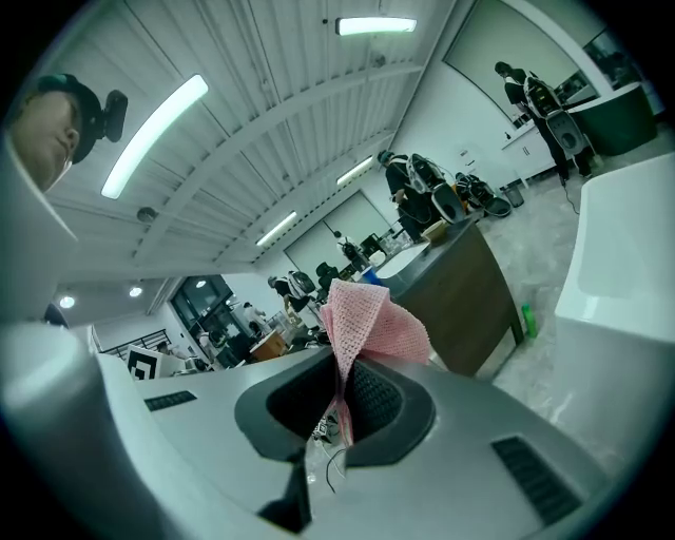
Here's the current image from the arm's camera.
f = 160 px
From where the picture was taken, the spot at pixel (x=327, y=149) is about 9.4 feet away.
The estimated distance from the spot at pixel (x=469, y=184) to the spot at pixel (x=252, y=294) is 20.7 feet.
Of the two, the spot at pixel (x=301, y=146) and the spot at pixel (x=368, y=177), the farther is the spot at pixel (x=368, y=177).
The camera sees the spot at pixel (x=255, y=210) at a depth of 10.0 feet.
Seen from the camera, the spot at pixel (x=326, y=275) lies at a depth of 9.4 feet.
The spot at pixel (x=469, y=184) is at a depth of 6.5 feet.
